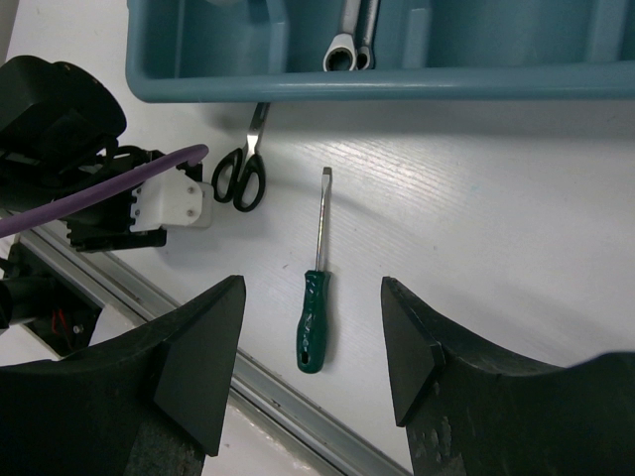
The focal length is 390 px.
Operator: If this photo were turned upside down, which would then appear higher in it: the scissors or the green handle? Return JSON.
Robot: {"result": "the green handle"}
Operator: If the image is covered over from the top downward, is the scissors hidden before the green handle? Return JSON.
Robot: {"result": "yes"}
